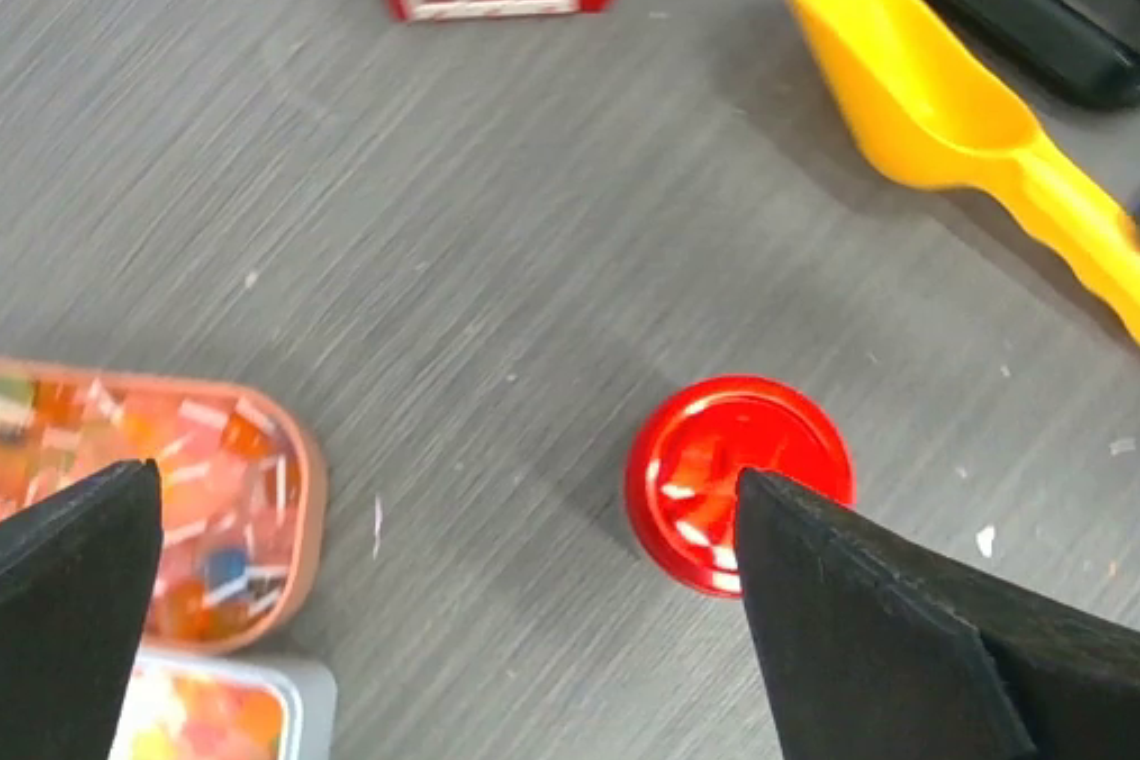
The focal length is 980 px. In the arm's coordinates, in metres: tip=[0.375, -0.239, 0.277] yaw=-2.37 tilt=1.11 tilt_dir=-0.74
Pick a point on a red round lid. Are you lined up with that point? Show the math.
Red round lid: pixel (736, 421)
Spot straight below the gripper: (528, 556)
Gap right in the picture ≈ 0.065 m
Gap up in the picture ≈ 0.033 m
Picture right, in the arm's axes = (cos(yaw), sin(yaw)) = (cos(-2.37), sin(-2.37)) = (-0.717, -0.697)
Picture up, in the arm's axes = (-sin(yaw), cos(yaw)) = (0.697, -0.717)
Move = gap right × picture right + gap up × picture up = 0.065 × (-0.717, -0.697) + 0.033 × (0.697, -0.717) = (-0.024, -0.069) m
Goal = tip + move = (0.375, -0.239) + (-0.024, -0.069) = (0.351, -0.308) m
Length of the move = √((-0.024)² + (-0.069)²) = 0.073 m
Lined up (within 0.02 m)? 0.073 ≥ 0.02, so no
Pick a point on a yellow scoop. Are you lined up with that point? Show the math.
Yellow scoop: pixel (947, 129)
Spot straight below the gripper: (528, 556)
Gap right in the picture ≈ 0.168 m
Gap up in the picture ≈ 0.161 m
Picture right, in the arm's axes = (cos(yaw), sin(yaw)) = (cos(-2.37), sin(-2.37)) = (-0.717, -0.697)
Picture up, in the arm's axes = (-sin(yaw), cos(yaw)) = (0.697, -0.717)
Move = gap right × picture right + gap up × picture up = 0.168 × (-0.717, -0.697) + 0.161 × (0.697, -0.717) = (-0.008, -0.233) m
Goal = tip + move = (0.375, -0.239) + (-0.008, -0.233) = (0.367, -0.472) m
Length of the move = √((-0.008)² + (-0.233)²) = 0.233 m
Lined up (within 0.02 m)? 0.233 ≥ 0.02, so no
